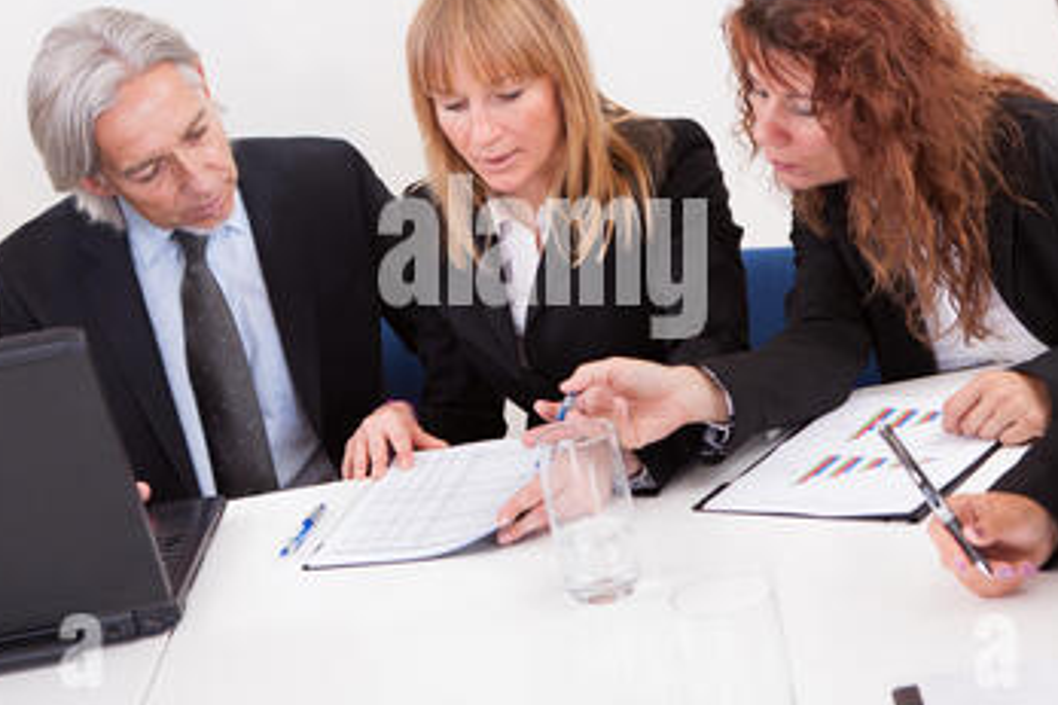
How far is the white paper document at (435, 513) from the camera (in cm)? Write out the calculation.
Edge pixels: (305, 569), (536, 450)
Actual size ~ 32.2 cm
Apparent size = sqrt((536 - 305)**2 + (569 - 450)**2) = 260 px
Focal length ~ 1320 px
Distance = focal length * actual size / apparent size = 1320 * 32.2 / 260 = 163.5 cm
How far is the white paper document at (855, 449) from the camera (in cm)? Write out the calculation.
Edge pixels: (701, 499), (998, 449)
Actual size ~ 34.9 cm
Apparent size = sqrt((998 - 701)**2 + (499 - 449)**2) = 301 px
Distance = focal length * actual size / apparent size = 1320 * 34.9 / 301 = 153.0 cm
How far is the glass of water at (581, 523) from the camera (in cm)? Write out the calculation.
Edge pixels: (575, 422), (605, 601)
Actual size ~ 18.1 cm
Apparent size = sqrt((605 - 575)**2 + (601 - 422)**2) = 181 px
Distance = focal length * actual size / apparent size = 1320 * 18.1 / 181 = 132.0 cm
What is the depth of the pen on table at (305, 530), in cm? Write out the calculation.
Edge pixels: (325, 503), (284, 558)
Actual size ~ 8.6 cm
Apparent size = sqrt((325 - 284)**2 + (558 - 503)**2) = 69 px
Distance = focal length * actual size / apparent size = 1320 * 8.6 / 69 = 164.5 cm
